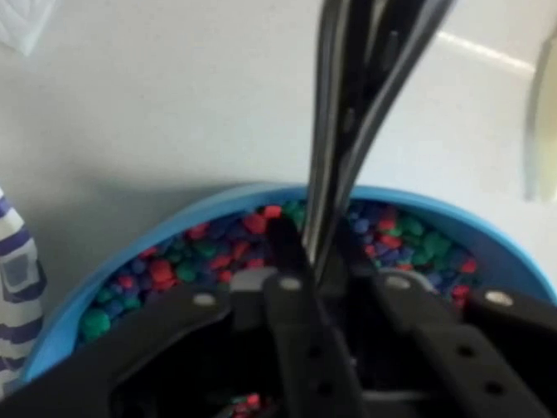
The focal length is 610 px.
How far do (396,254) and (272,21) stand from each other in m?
0.084

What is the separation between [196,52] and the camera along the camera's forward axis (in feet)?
0.647

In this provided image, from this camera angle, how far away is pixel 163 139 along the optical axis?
20.9 centimetres

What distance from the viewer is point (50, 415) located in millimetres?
85

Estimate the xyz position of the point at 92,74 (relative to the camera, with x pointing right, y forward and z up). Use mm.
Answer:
(-61, 194, 44)

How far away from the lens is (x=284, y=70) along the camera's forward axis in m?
0.206

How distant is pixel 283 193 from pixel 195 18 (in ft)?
0.225

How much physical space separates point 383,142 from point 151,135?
3.29 inches

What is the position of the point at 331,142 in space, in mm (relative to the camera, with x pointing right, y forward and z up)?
(12, 139, 15)

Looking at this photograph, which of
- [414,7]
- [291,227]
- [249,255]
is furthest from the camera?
[249,255]

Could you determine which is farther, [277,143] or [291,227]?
[277,143]

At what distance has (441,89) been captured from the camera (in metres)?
0.222

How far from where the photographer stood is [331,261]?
6.17 inches

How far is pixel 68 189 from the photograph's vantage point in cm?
21.1

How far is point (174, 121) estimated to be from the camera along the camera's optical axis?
20.7 centimetres

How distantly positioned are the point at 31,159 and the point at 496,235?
0.148 m

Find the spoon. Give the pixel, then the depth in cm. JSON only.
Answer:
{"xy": [355, 90], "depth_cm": 13.1}

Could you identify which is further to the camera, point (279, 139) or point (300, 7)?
point (279, 139)
